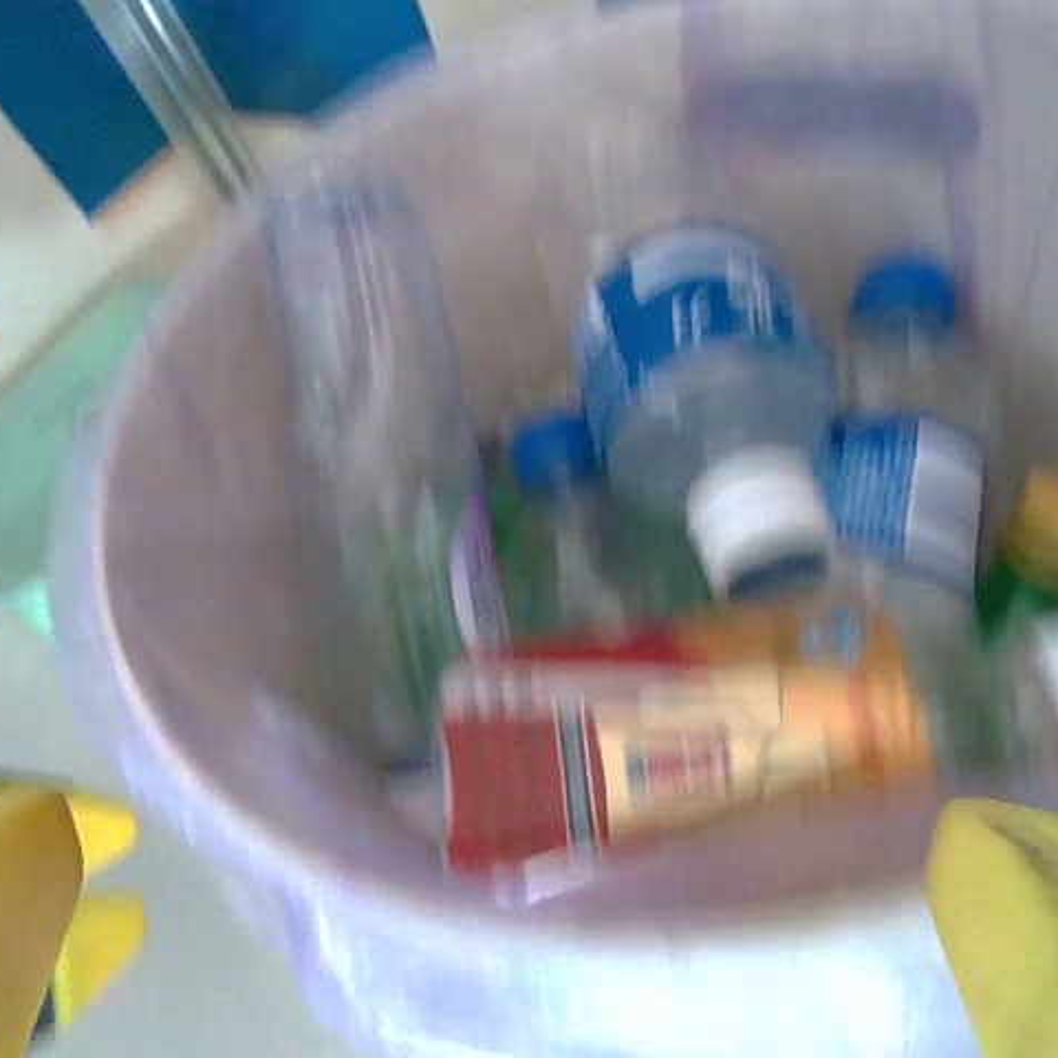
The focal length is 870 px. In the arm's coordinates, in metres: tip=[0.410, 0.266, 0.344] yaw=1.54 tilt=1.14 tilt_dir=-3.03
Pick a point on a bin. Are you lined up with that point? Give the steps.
Bin: at (772, 937)
Going straight down, the gripper lands at: (583, 924)
Offset right in the image ≈ 0.025 m
Offset up in the image ≈ -0.003 m
Image right, in the arm's axes = (cos(yaw), sin(yaw)) = (cos(1.54), sin(1.54)) = (0.031, 1.000)
Image up, in the arm's axes = (-sin(yaw), cos(yaw)) = (-1.000, 0.031)
Move = offset right × image right + offset up × image up = 0.025 × (0.031, 1.000) + (-0.003) × (-1.000, 0.031) = (0.004, 0.025) m
New position = tip + move = (0.410, 0.266) + (0.004, 0.025) = (0.414, 0.291) m
Length of the move = √(0.004² + 0.025²) = 0.025 m
Lined up (within 0.02 m)? 0.025 ≥ 0.02, so no
